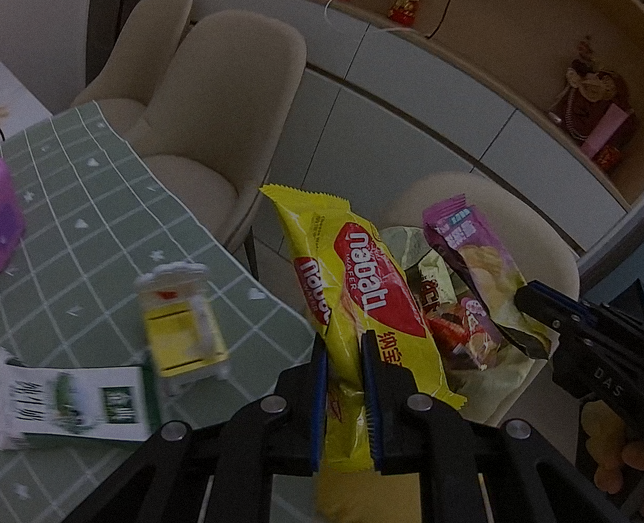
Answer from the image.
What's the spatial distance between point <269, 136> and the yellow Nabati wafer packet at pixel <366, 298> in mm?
683 mm

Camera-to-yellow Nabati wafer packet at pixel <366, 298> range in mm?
130 mm

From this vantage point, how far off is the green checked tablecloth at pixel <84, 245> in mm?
265 mm

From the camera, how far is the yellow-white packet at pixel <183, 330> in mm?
230 mm

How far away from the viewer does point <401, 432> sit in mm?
67 mm

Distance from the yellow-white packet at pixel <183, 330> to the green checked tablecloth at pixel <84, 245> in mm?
159 mm

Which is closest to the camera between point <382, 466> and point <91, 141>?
point <382, 466>

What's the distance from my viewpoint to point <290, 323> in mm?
293 mm

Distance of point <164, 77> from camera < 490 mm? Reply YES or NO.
NO

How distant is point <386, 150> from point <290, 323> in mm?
694 mm

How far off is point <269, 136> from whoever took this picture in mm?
719 mm

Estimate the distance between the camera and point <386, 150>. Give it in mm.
845 mm

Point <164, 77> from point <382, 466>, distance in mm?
998 mm

